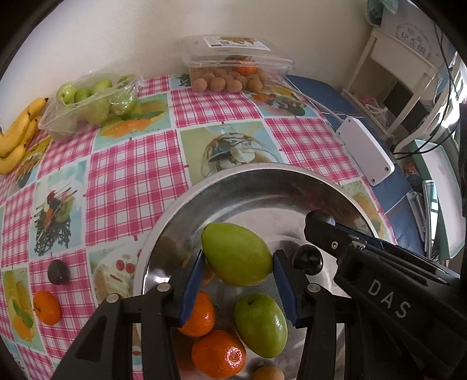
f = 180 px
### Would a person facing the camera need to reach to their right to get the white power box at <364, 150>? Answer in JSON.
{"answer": "no"}

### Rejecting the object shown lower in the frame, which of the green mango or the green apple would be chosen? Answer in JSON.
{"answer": "the green mango"}

